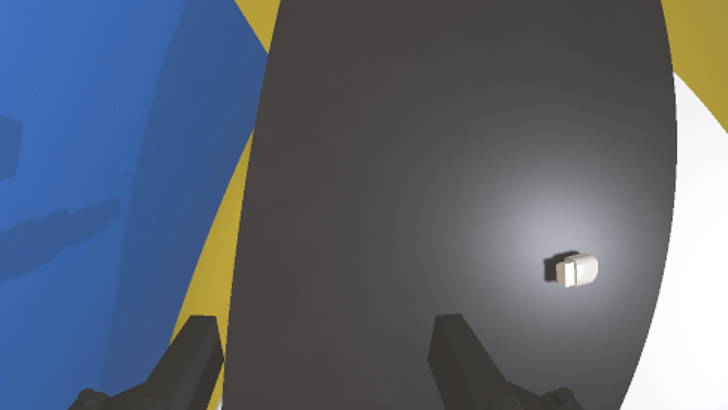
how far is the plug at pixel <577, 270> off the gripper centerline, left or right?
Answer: right: 16.9 centimetres
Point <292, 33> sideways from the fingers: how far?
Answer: left: 2.3 centimetres
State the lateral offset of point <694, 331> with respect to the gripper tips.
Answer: right: 36.3 centimetres
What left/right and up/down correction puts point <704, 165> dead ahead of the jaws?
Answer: right: 35.4 centimetres and up: 6.4 centimetres
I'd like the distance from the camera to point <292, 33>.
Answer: roughly 21.4 centimetres
